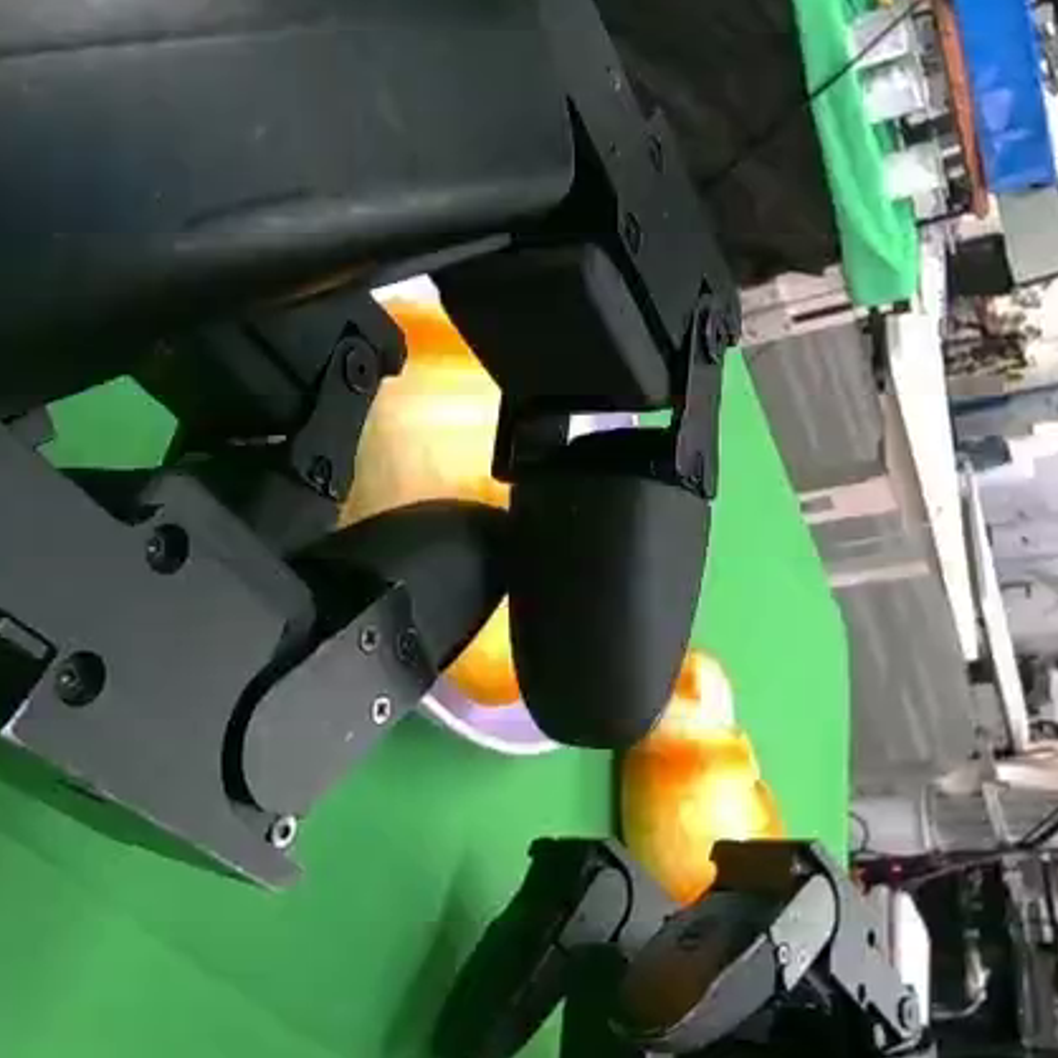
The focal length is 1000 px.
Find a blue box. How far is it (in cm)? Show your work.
Location: (1003, 82)
Endpoints: (970, 88), (1047, 75)
Size in pixels = √((1047 − 970)² + (88 − 75)²) = 78 px
Actual size ≈ 8.0 cm
Depth = focal length × actual size / size in pixels = 1000 × 8.0 / 78 = 102.6 cm
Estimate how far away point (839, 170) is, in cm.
103.5
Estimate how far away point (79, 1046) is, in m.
0.159
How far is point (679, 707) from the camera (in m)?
0.380
